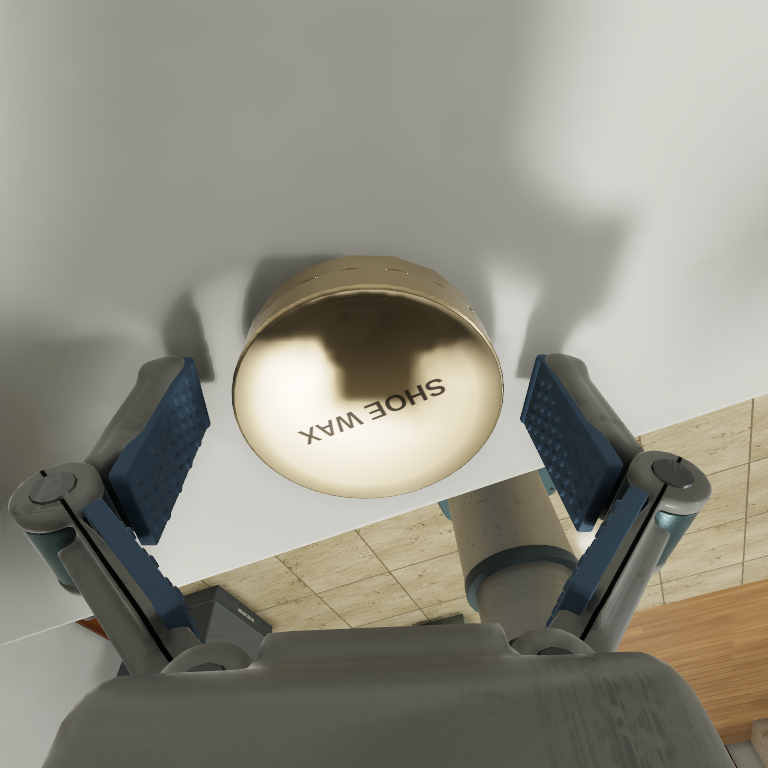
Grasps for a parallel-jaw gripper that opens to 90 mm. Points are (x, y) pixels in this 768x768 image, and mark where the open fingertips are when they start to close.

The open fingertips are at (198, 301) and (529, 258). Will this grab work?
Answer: No

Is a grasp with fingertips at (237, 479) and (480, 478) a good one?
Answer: No

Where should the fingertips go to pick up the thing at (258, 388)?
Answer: [[218, 380], [509, 369]]

